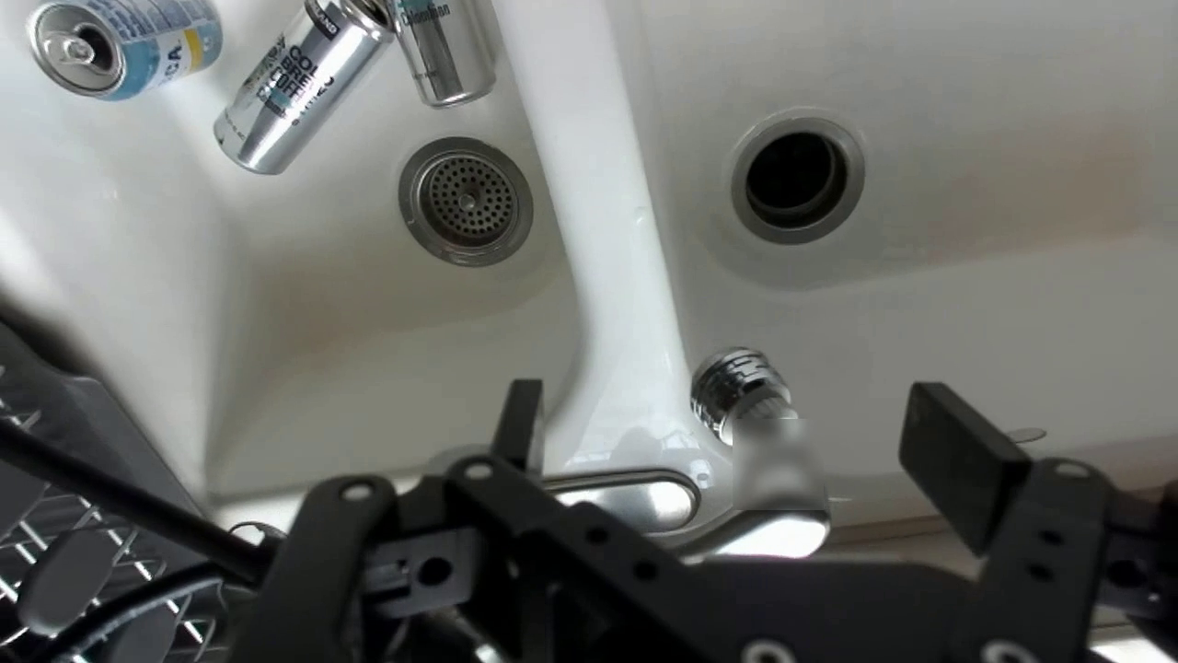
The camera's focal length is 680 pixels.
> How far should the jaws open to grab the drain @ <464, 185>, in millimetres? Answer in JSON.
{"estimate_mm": 114}
